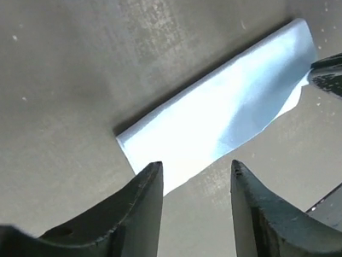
Question: Work out how far the gripper fingertips are from the light blue cloth seen at (215, 110). (Unit: millimeters)
Answer: 75 mm.

